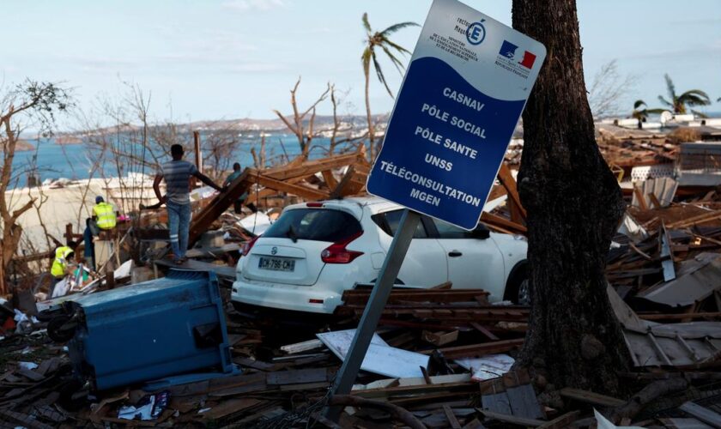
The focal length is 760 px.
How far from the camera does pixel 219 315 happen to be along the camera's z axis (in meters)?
7.45

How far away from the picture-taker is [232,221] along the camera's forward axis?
64.6 ft

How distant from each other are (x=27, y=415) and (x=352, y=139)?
2170 centimetres

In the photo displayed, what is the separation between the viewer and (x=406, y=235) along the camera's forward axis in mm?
4625

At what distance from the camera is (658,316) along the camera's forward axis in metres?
8.65

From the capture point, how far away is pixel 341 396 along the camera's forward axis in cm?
474

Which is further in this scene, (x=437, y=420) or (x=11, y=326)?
(x=11, y=326)

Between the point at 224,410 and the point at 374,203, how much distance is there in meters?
3.41

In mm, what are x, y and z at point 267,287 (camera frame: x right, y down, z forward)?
(-1080, 841, 8758)

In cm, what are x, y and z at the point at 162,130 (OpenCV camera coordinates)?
(-927, -392, 3538)

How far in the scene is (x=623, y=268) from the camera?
11.6 meters

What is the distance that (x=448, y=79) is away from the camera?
4.55m

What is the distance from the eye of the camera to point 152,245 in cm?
1547

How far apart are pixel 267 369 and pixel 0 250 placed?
1414cm

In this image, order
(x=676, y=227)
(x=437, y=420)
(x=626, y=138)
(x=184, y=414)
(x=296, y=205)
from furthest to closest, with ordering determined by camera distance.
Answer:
(x=626, y=138)
(x=676, y=227)
(x=296, y=205)
(x=184, y=414)
(x=437, y=420)

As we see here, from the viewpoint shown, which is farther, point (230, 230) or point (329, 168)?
point (230, 230)

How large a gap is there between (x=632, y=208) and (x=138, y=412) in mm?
17678

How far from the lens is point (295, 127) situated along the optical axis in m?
34.2

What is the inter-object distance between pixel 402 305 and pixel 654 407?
320 centimetres

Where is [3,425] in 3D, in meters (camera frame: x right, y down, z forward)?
(-3.24, 1.92, 6.86)

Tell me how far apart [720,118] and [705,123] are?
12247 millimetres

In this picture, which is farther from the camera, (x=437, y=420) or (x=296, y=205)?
(x=296, y=205)

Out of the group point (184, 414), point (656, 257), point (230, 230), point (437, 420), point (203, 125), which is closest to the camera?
point (437, 420)
